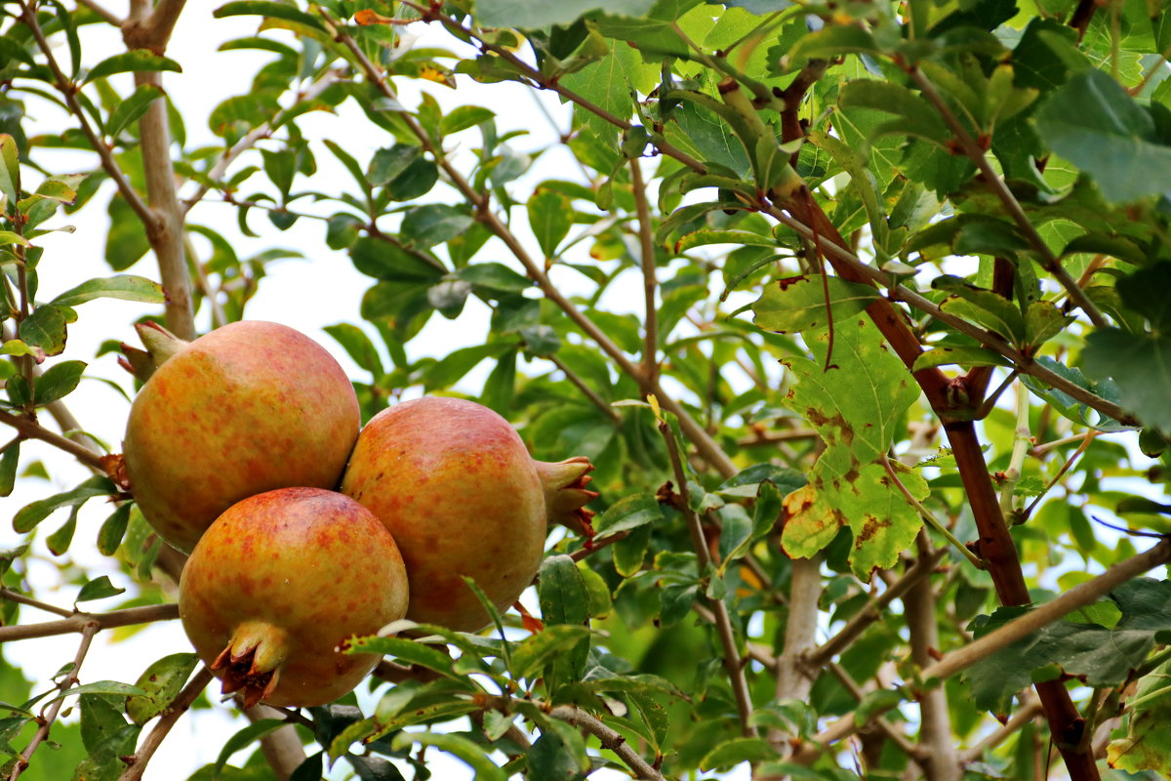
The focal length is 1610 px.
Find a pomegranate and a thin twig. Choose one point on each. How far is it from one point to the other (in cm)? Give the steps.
Pomegranate: pixel (463, 503), depth ~ 51.7 cm
Thin twig: pixel (714, 603), depth ~ 66.0 cm
Gap across the image ~ 10.5 cm
Depth gap = 66.0 - 51.7 = 14.3 cm
Total distance = sqrt(gap across the image**2 + depth gap**2) = sqrt(10.5**2 + 14.3**2) = 17.7 cm
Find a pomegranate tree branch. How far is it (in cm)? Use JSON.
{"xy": [535, 267], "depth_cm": 73.4}
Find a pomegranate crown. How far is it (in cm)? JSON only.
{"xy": [568, 493], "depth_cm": 56.4}
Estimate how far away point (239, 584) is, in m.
0.484
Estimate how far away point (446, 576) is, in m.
0.518
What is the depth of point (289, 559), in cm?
48.5
